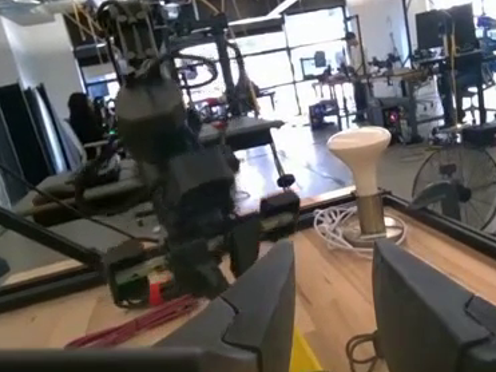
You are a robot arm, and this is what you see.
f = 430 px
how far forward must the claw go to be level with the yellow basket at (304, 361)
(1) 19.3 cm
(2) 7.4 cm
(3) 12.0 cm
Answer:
1
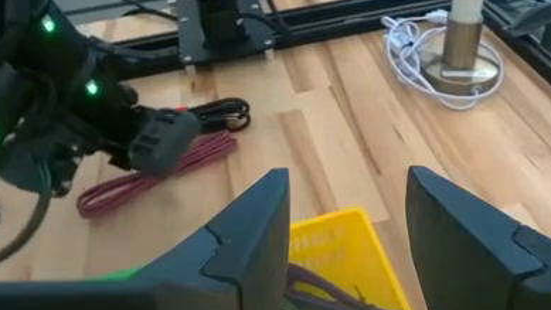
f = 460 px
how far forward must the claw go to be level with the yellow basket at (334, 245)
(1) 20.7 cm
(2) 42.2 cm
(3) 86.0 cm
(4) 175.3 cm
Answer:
1
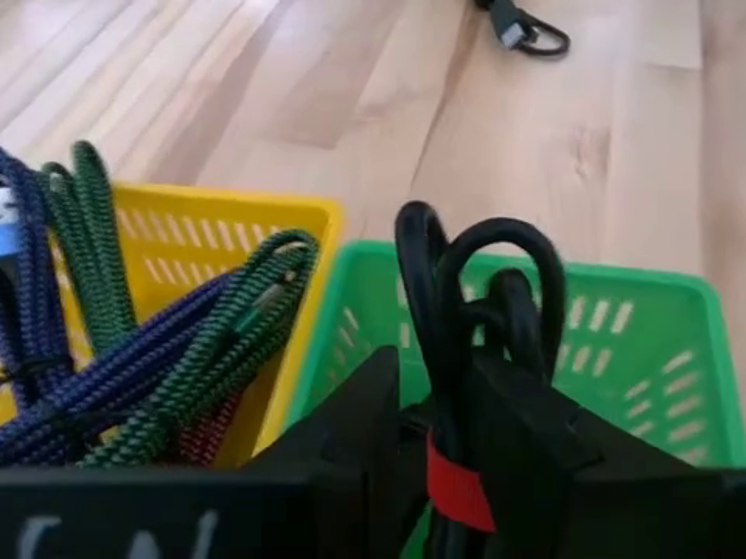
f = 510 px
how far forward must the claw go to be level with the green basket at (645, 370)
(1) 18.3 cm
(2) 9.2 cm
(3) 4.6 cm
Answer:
3
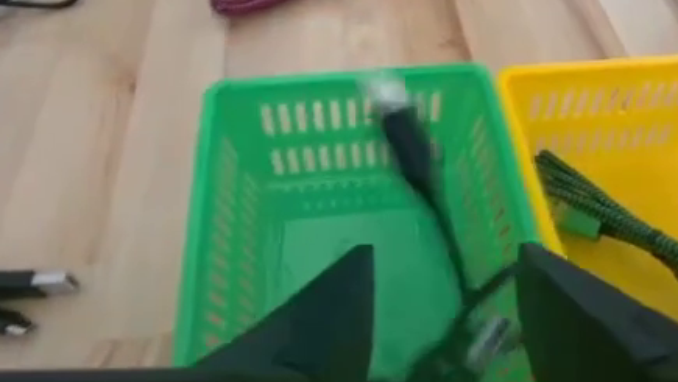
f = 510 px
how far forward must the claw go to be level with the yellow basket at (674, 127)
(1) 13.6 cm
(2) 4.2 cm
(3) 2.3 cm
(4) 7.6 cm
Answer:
1
